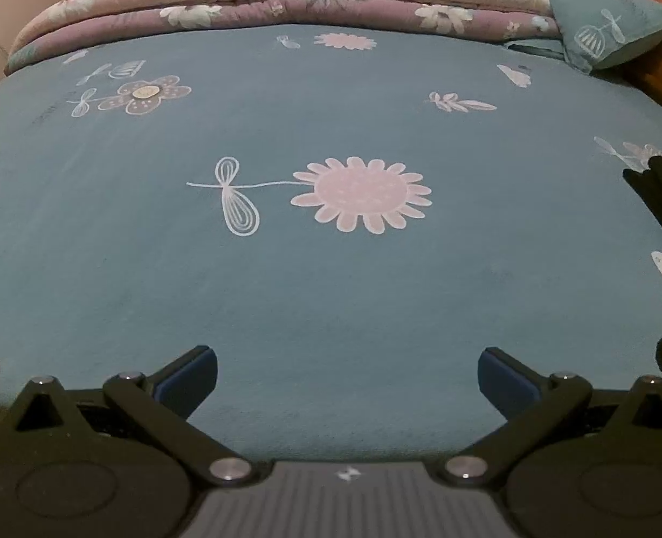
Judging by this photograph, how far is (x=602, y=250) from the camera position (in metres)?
0.36

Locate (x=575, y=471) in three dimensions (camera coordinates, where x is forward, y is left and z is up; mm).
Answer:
(54, -42, -36)

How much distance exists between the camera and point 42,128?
53.9cm

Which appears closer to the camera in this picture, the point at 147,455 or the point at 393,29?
the point at 147,455

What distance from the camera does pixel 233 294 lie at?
321 mm

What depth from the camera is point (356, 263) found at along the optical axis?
348 mm

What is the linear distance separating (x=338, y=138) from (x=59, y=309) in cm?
38.1

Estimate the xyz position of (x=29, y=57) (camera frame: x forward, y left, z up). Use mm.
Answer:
(908, 1013, 684)

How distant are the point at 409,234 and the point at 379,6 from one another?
873mm

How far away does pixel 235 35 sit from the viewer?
88.2cm

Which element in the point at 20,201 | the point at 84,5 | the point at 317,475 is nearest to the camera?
the point at 317,475

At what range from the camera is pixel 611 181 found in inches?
18.31

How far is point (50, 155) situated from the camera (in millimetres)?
472

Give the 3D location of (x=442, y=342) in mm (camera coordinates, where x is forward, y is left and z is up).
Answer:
(294, -85, -56)

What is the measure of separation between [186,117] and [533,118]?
56.1 cm

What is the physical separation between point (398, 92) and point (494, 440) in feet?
2.10

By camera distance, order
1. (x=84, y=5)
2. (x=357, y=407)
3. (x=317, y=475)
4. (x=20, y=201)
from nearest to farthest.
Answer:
1. (x=317, y=475)
2. (x=357, y=407)
3. (x=20, y=201)
4. (x=84, y=5)

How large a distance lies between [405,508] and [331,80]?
2.271ft

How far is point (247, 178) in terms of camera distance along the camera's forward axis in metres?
0.43

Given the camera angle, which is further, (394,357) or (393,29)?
(393,29)

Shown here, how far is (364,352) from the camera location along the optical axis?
0.946 feet

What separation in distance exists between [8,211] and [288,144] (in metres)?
0.38

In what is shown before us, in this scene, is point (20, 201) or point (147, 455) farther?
point (20, 201)
